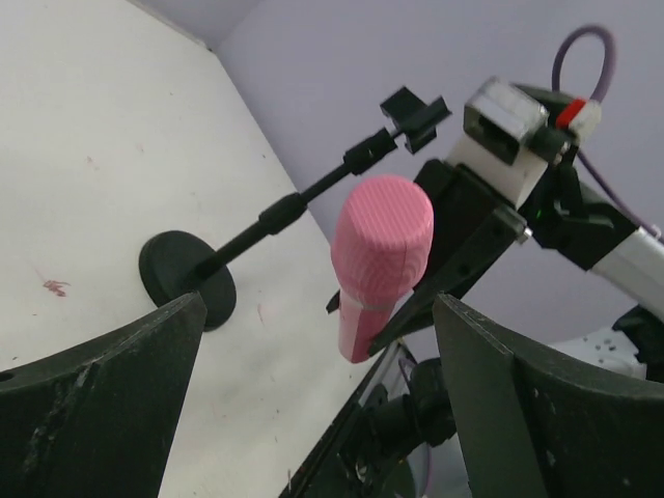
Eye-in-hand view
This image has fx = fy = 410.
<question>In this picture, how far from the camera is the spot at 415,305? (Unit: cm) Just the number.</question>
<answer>26.3</answer>
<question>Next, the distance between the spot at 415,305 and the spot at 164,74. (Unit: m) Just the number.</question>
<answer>0.568</answer>
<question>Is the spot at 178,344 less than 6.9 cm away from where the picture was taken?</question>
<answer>no</answer>
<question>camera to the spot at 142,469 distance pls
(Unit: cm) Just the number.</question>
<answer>10.3</answer>
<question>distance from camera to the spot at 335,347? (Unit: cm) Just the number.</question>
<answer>60.0</answer>
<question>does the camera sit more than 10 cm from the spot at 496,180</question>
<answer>yes</answer>
